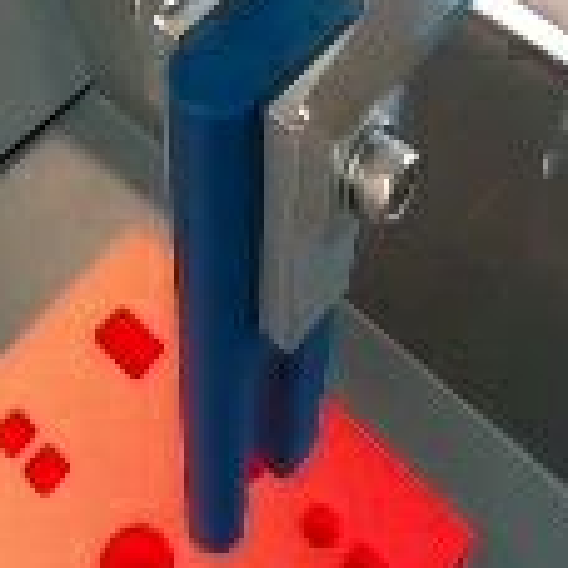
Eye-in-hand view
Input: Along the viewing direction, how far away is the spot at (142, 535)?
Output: approximately 0.36 meters
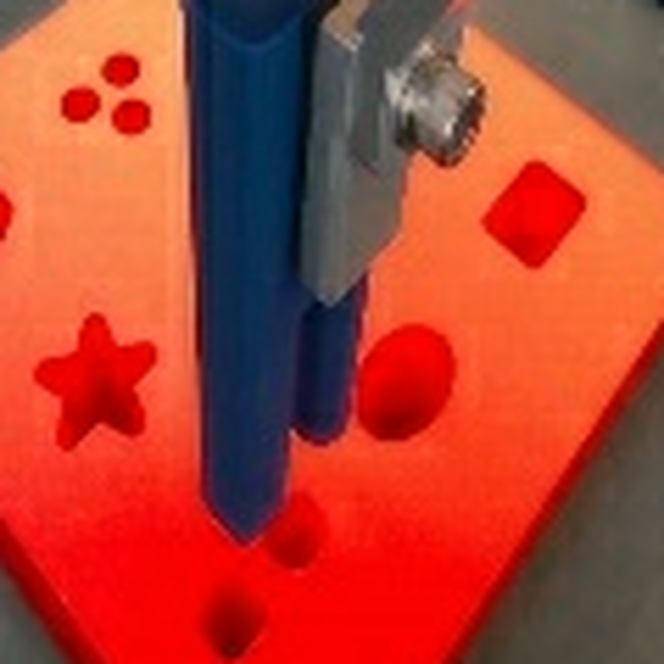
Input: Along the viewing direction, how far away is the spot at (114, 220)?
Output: approximately 0.29 meters
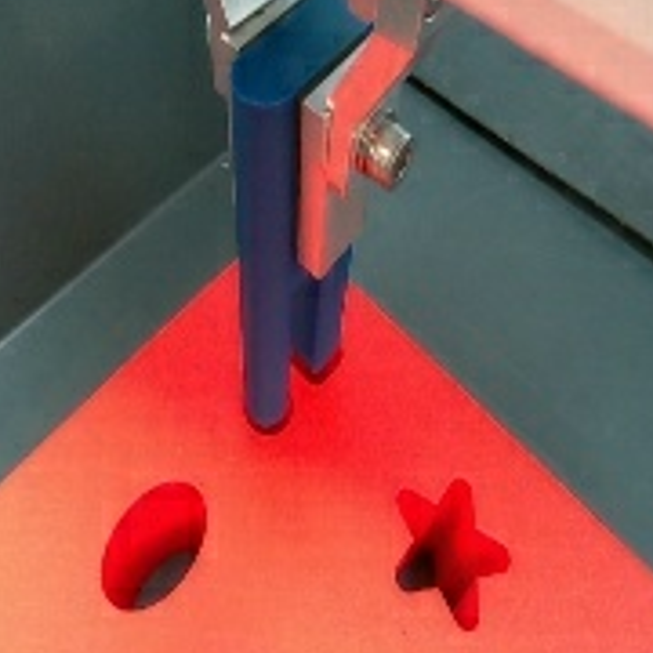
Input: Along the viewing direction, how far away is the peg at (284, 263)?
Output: approximately 0.15 meters
